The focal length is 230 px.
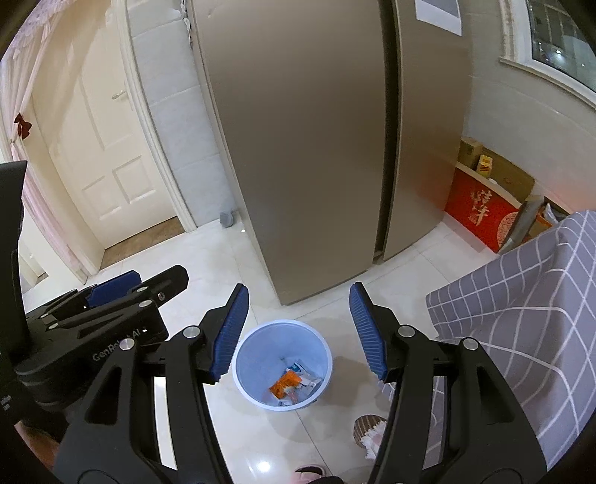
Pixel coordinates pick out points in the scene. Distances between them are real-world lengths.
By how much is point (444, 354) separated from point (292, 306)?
847 millimetres

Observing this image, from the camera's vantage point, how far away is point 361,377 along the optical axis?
619mm

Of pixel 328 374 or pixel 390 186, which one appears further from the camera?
pixel 390 186

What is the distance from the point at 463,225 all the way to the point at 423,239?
301 mm

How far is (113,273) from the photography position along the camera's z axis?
111.8cm

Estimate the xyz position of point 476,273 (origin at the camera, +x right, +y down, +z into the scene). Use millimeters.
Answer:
(257, 64, 258)

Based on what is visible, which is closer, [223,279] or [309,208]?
[309,208]

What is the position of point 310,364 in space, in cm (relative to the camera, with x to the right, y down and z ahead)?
(3.8, 44.5, 66.5)

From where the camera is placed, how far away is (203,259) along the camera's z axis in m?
1.12

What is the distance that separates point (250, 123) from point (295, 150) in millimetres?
120

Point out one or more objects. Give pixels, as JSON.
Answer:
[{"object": "grey checked cloth", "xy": [521, 298]}]

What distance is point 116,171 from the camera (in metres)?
1.08

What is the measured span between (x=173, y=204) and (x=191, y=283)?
0.47 meters

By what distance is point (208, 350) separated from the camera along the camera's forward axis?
0.07 meters

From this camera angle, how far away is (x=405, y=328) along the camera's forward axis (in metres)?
0.08

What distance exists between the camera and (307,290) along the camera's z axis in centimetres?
83.4

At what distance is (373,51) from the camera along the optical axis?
39.0 cm

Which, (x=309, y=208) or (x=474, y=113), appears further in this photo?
(x=474, y=113)
